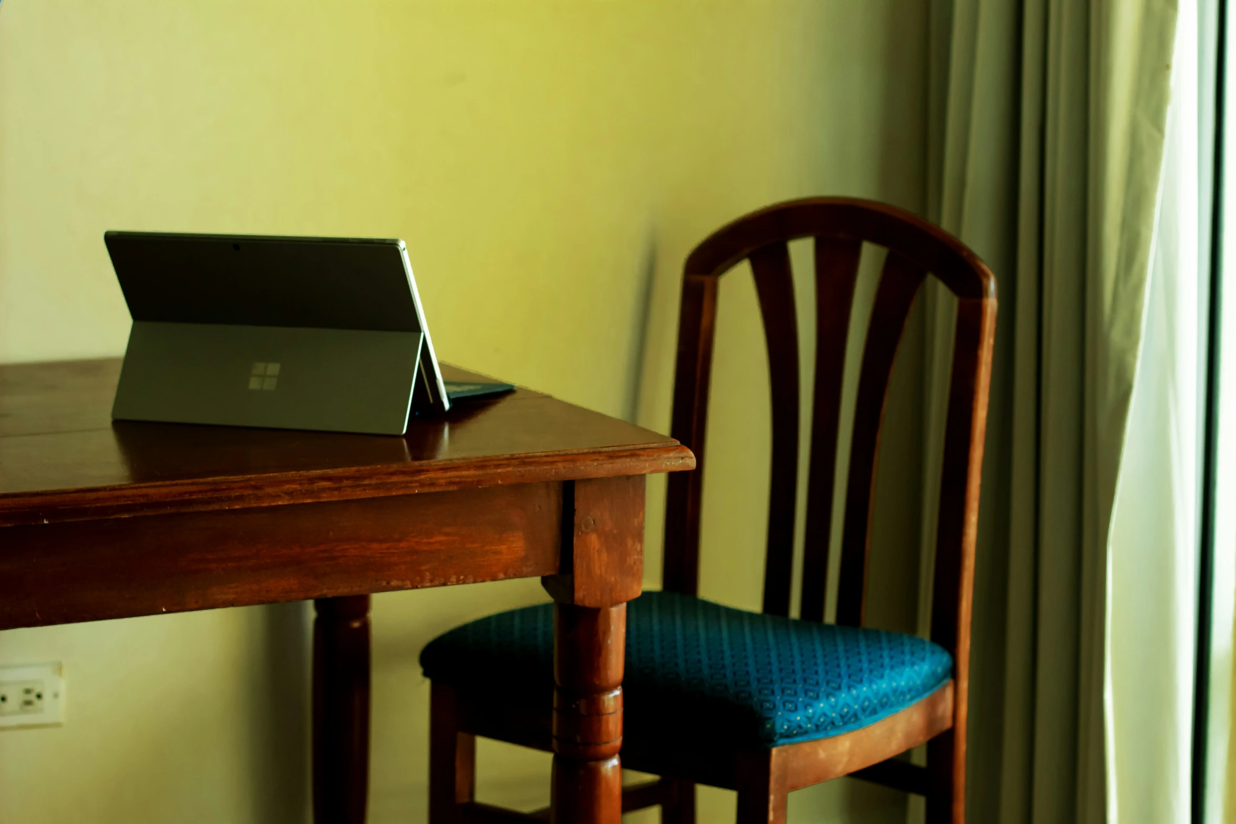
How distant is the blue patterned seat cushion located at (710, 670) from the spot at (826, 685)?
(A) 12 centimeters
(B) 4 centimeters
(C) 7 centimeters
(A)
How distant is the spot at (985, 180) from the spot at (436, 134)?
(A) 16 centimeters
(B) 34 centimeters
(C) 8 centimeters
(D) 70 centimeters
(D)
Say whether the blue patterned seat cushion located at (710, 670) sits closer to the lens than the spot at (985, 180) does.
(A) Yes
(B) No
(A)
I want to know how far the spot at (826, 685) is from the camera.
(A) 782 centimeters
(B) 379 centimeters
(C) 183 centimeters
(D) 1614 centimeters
(C)
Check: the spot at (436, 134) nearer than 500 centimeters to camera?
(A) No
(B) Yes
(B)
